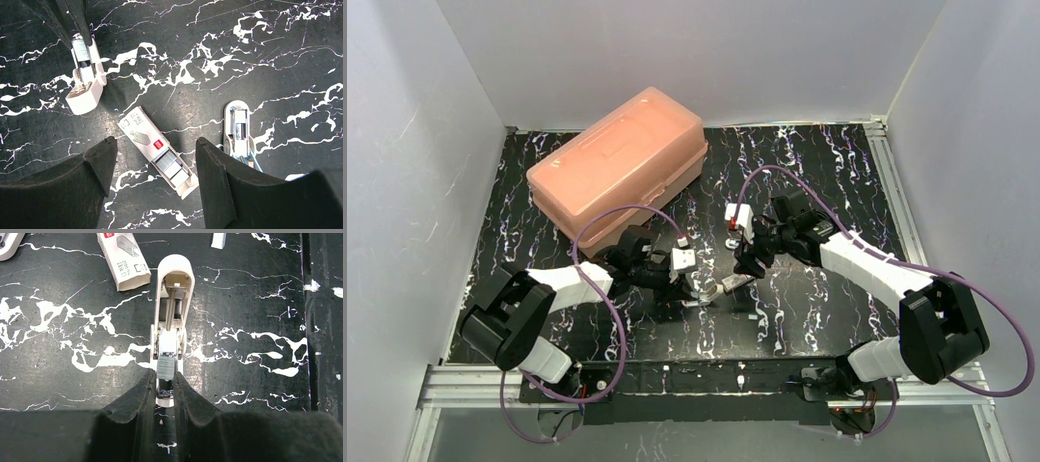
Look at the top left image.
What's the approach-axis offset to the white staple box near (140, 133) from the fingertips?
(A) 4 centimeters (B) 1 centimeter (C) 2 centimeters (D) 8 centimeters
-> A
Left/right offset of the white staple box near (140, 133) with respect to the end effector? Round it.
-> left: 2 centimeters
